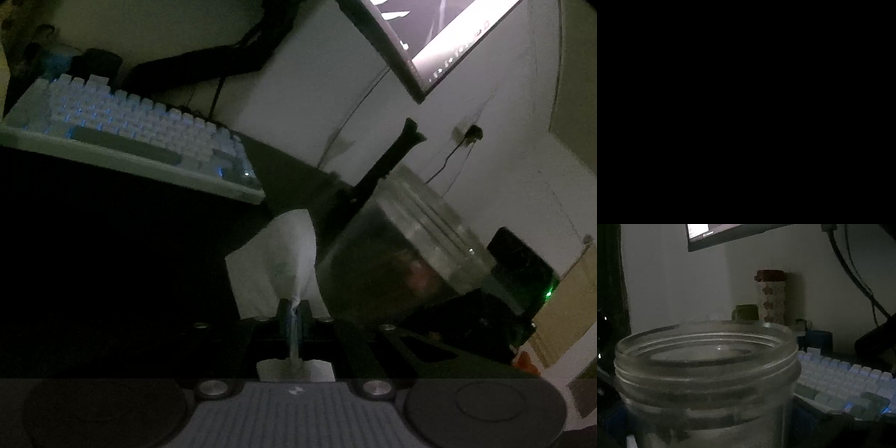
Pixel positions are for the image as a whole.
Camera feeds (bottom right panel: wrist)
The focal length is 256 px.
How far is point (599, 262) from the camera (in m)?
1.291
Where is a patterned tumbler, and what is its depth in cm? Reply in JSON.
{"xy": [772, 297], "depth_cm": 65.2}
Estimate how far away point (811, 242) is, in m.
0.572
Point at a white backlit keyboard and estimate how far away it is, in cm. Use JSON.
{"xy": [855, 385], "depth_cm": 31.9}
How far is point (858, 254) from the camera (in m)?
0.460
